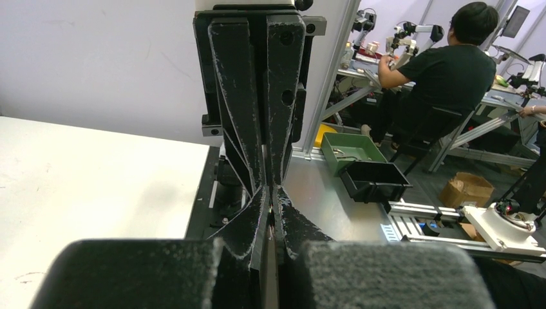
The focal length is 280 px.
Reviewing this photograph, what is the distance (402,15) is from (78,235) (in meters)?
3.318

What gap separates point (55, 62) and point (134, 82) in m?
0.221

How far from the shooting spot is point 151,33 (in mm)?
761

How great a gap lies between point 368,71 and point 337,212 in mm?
1637

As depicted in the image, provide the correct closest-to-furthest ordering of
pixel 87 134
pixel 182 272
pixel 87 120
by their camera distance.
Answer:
pixel 182 272 → pixel 87 134 → pixel 87 120

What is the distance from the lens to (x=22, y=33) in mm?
751

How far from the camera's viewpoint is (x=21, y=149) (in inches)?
28.23

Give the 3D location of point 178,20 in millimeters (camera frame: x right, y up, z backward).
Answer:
(-266, 367, -746)

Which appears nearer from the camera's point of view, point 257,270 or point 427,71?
point 257,270

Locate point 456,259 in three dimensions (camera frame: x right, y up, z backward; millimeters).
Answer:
(21, -12, -33)

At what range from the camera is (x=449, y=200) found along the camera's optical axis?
226.6cm

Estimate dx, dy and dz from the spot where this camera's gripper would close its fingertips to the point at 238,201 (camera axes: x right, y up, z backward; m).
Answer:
(-0.094, -0.093, -0.550)

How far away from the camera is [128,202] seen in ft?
2.121

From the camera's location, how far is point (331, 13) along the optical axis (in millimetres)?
753

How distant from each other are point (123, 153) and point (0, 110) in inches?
18.07

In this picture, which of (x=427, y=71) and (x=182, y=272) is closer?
(x=182, y=272)

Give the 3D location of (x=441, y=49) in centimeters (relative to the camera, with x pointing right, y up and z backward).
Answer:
(91.8, 59.8, -153.8)

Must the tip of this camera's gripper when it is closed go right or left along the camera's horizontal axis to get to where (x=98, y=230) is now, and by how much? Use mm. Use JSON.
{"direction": "left", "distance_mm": 364}

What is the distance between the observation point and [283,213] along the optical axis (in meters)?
0.101

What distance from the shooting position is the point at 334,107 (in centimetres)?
213.4

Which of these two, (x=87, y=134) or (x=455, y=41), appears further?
(x=455, y=41)

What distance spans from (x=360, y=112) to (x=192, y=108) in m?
1.861

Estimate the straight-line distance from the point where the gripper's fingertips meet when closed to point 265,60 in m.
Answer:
0.077

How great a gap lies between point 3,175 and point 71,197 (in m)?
0.176

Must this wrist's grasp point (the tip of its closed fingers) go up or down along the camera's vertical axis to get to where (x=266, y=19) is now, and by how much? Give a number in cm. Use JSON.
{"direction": "up", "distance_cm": 9.4}

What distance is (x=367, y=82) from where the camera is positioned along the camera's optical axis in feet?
6.724

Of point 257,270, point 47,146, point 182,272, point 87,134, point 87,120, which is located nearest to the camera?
point 182,272
